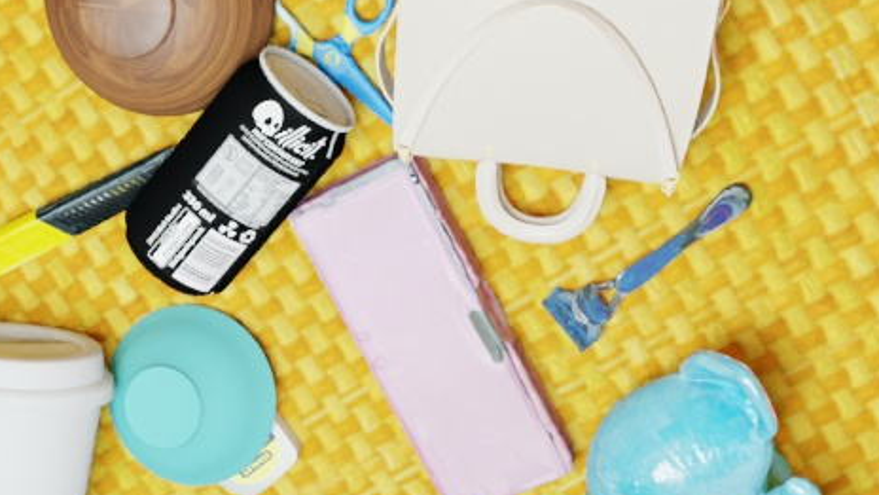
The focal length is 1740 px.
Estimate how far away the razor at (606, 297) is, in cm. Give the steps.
Opposite edges: (566, 335), (740, 183)
Actual size across the view ≈ 14.1 cm
Size in pixels = √((740 - 566)² + (335 - 183)²) = 231 px
Depth = focal length × actual size / size in pixels = 1740 × 14.1 / 231 = 106.2 cm
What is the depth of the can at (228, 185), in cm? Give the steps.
Opposite edges: (319, 68), (152, 274)
Actual size across the view ≈ 16.1 cm
Size in pixels = √((319 - 152)² + (274 - 68)²) = 265 px
Depth = focal length × actual size / size in pixels = 1740 × 16.1 / 265 = 105.7 cm
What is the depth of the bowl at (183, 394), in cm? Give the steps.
Opposite edges: (192, 304), (192, 486)
Actual size across the view ≈ 11.9 cm
Size in pixels = 486 - 304 = 182 px
Depth = focal length × actual size / size in pixels = 1740 × 11.9 / 182 = 113.8 cm
